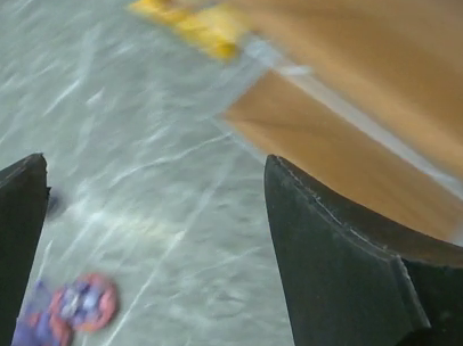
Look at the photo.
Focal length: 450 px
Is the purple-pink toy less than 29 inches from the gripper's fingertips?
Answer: yes
